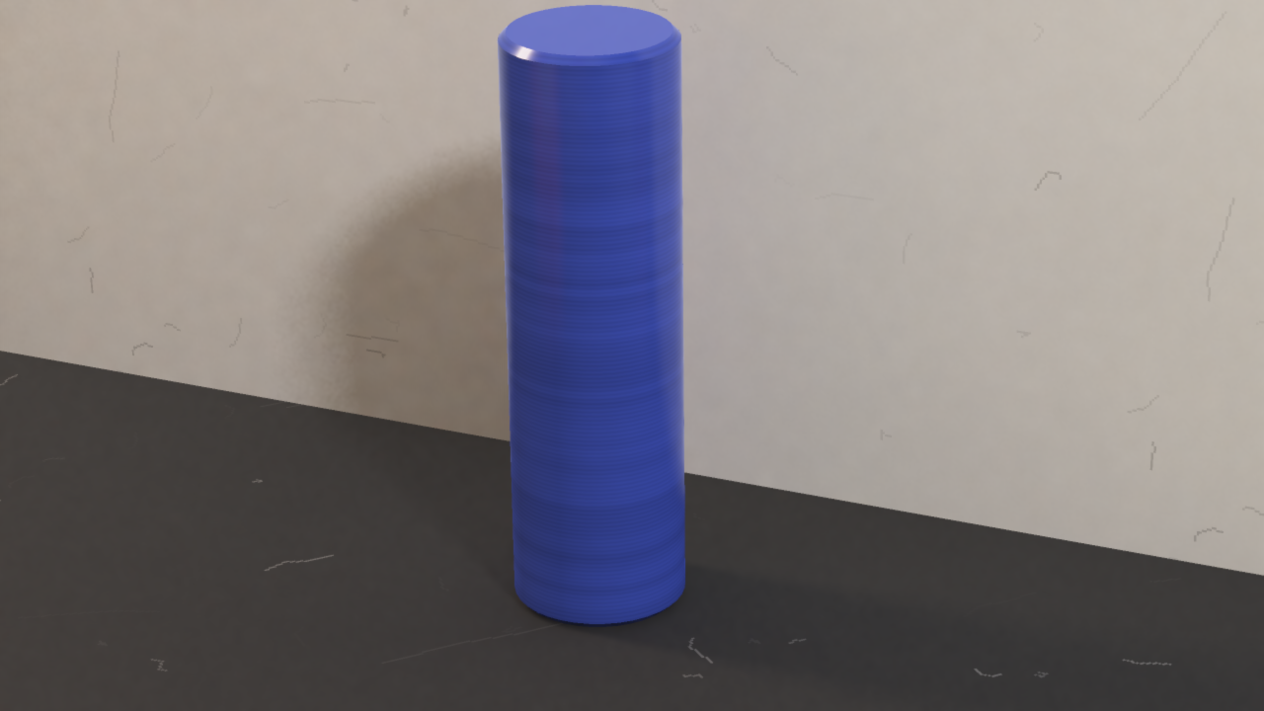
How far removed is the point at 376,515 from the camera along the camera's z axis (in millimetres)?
484

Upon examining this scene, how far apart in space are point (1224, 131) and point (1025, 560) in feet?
0.24

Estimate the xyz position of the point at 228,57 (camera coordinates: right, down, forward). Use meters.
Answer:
(-0.067, -0.049, 0.503)

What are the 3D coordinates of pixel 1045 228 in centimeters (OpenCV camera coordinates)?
(6.2, -1.9, 45.5)

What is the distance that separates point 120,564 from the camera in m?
0.47

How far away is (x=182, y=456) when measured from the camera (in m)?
0.51

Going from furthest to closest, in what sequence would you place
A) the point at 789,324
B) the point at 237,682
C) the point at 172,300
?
the point at 172,300, the point at 789,324, the point at 237,682

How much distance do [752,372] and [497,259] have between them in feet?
0.15

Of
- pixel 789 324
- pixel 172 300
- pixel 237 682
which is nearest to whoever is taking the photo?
pixel 237 682

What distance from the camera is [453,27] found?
0.48 metres

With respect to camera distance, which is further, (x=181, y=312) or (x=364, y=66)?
(x=181, y=312)

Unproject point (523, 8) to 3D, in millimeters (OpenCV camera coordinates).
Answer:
(-17, -54, 477)

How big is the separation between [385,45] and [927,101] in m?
0.09

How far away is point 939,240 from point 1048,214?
0.02m

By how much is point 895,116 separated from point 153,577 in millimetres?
133

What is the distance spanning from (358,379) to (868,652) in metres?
0.12

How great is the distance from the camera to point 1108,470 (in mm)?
465

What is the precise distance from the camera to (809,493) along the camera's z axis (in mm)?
489

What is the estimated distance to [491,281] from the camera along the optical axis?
1.635ft

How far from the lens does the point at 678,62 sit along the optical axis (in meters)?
0.42

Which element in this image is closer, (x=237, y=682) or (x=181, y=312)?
(x=237, y=682)

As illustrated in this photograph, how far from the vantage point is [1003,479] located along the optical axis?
1.553 ft
